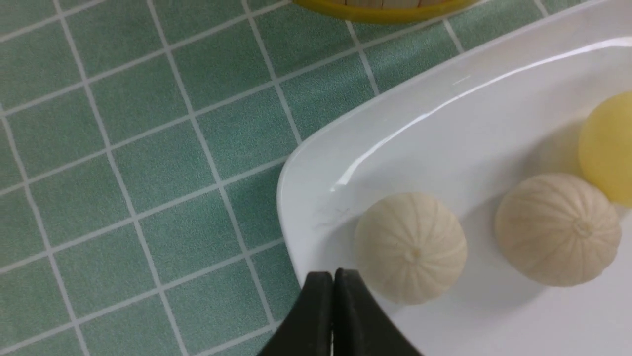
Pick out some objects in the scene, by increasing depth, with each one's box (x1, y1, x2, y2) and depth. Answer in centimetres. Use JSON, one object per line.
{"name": "beige round dumpling", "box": [495, 174, 622, 286], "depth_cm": 18.6}
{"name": "beige round dumpling", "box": [355, 193, 467, 305], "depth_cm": 18.9}
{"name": "yellow round object", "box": [579, 91, 632, 207], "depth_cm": 19.3}
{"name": "white tray", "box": [277, 0, 632, 356], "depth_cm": 22.6}

